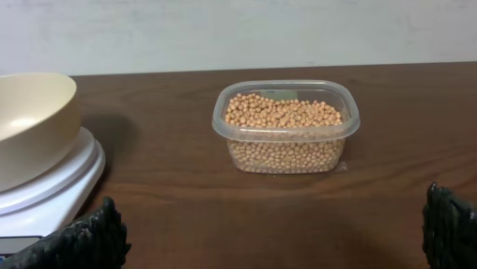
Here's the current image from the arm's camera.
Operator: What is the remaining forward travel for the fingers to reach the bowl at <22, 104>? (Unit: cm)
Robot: The bowl at <22, 104> is 26.8 centimeters ahead.
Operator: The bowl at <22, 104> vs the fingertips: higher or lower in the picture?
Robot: In the picture, the bowl at <22, 104> appears higher than the fingertips.
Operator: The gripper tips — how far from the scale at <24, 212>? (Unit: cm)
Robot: Around 30.1 centimeters to the scale at <24, 212>.
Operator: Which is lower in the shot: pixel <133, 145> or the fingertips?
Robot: The fingertips are lower in the shot.
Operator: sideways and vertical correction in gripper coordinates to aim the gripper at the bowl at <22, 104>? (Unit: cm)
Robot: Aligning the claw with the bowl at <22, 104> in the gripper's frame takes 29.9 centimeters left and 6.9 centimeters down.
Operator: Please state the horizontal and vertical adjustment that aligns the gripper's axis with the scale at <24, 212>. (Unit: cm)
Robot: The gripper should go 22.8 centimeters left and 12.9 centimeters down.
